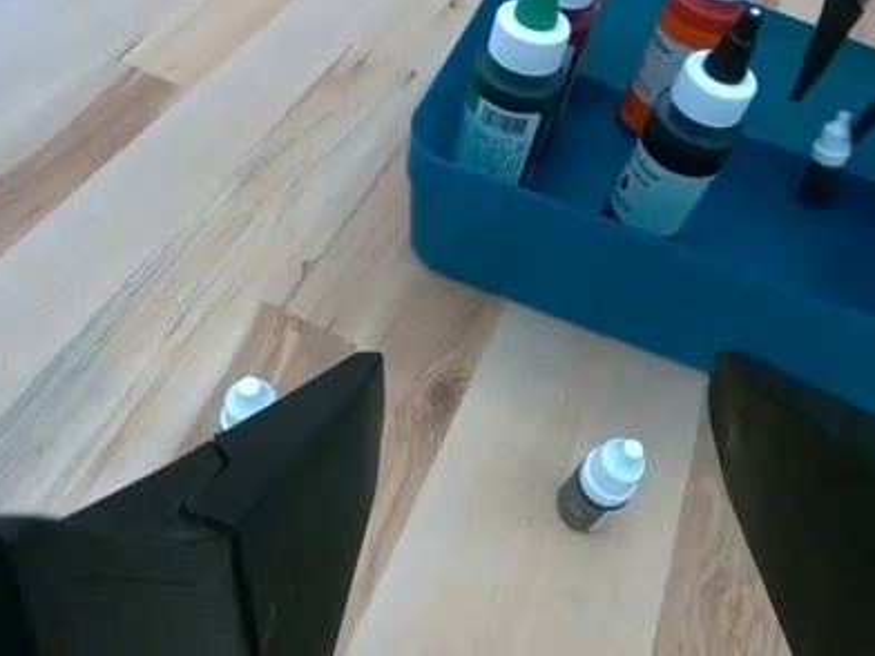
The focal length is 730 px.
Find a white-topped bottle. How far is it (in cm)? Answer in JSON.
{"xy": [599, 489], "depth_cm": 22.9}
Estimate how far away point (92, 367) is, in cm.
24.7
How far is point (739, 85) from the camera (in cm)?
25.9
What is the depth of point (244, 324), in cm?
27.1
